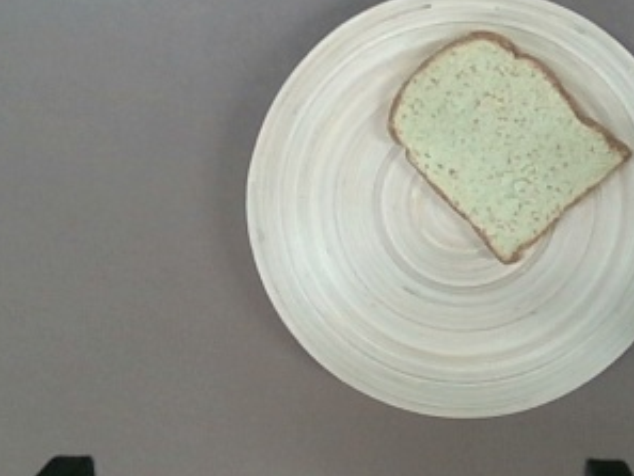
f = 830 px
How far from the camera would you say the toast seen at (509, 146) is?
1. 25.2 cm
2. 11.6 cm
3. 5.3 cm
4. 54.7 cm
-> 4
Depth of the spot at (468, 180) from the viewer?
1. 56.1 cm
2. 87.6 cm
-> 1
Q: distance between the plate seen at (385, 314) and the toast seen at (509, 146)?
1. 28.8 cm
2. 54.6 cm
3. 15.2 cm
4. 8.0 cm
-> 3
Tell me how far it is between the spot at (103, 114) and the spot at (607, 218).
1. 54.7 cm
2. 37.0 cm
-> 2
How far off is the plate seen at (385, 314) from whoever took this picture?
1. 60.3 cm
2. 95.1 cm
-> 1
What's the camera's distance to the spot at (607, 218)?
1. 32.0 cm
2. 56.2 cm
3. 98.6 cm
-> 2
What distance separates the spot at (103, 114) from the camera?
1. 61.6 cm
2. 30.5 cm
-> 1
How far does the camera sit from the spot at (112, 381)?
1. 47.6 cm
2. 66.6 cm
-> 2
